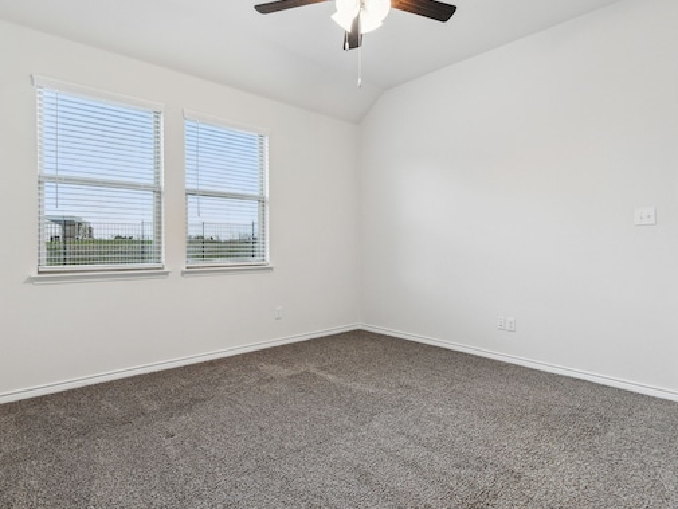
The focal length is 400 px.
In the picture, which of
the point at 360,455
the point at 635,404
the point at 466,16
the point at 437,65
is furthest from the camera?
the point at 437,65

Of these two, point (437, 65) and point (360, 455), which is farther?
point (437, 65)

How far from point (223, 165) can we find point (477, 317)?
2.91m

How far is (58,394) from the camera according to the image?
9.99 feet

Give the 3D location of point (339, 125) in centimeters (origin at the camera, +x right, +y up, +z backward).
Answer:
(1, 157, -488)

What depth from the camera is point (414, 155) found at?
4.45 m

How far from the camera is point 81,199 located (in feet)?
10.5

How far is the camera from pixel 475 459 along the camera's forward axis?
2.03m

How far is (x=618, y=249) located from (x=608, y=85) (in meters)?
1.25

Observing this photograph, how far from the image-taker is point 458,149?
403cm

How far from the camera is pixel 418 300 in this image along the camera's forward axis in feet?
14.7

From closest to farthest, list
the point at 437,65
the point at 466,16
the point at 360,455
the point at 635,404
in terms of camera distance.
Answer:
the point at 360,455 < the point at 635,404 < the point at 466,16 < the point at 437,65

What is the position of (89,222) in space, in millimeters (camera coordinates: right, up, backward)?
(-1963, 255, -3244)

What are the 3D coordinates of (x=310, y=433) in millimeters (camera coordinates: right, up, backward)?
(-161, -1052, -2379)

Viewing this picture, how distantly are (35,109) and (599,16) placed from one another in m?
4.25

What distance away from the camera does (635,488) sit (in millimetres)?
1761

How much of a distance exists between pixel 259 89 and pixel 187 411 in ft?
9.99

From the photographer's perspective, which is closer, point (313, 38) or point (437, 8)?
point (437, 8)

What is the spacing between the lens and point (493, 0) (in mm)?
2924

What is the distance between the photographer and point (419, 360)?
379cm

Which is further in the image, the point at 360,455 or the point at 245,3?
the point at 245,3

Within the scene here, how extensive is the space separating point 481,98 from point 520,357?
247 centimetres

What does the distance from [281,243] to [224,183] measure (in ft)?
2.86
